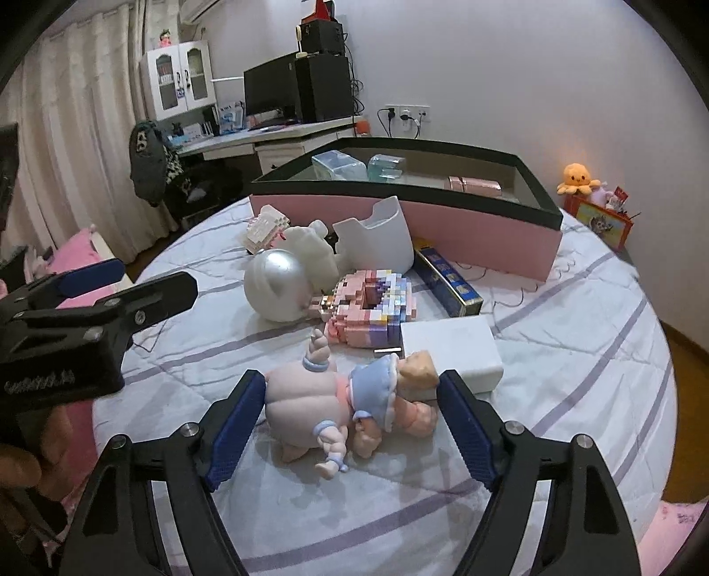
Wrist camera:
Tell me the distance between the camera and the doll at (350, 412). Around 0.105 m.
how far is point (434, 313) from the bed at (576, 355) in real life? Around 0.105 m.
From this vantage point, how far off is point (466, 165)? Around 0.342 m.
